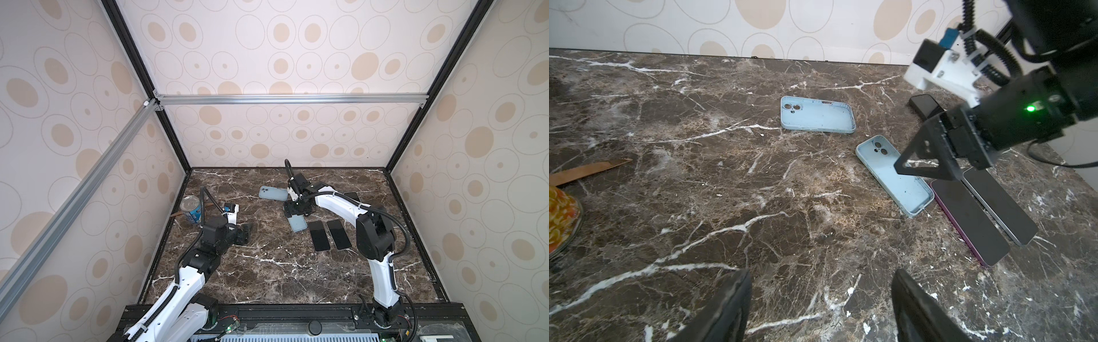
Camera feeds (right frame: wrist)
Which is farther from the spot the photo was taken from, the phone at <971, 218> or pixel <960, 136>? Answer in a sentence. Of the phone at <971, 218> and pixel <960, 136>, the one sitting further away is the phone at <971, 218>.
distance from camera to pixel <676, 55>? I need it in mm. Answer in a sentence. From where the picture was taken, pixel <676, 55> is about 396 mm away.
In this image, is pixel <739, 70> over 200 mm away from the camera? Yes.
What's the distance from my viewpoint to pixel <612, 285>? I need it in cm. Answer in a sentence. The distance between the lens and pixel <612, 285> is 20.0 cm.
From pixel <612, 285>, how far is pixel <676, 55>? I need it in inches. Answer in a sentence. As the crow flies, pixel <612, 285> to pixel <676, 55> is 15.5 in.
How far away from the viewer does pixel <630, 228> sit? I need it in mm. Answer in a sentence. The distance from the camera to pixel <630, 228> is 229 mm.
